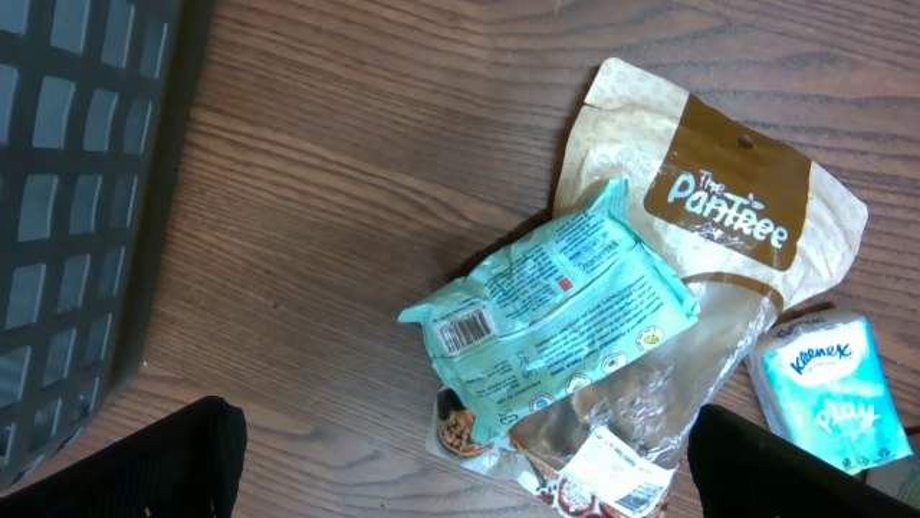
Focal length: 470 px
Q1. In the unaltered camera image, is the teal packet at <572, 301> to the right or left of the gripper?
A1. right

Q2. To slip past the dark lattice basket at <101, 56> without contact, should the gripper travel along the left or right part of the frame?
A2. right

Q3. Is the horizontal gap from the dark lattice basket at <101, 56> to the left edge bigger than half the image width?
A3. no

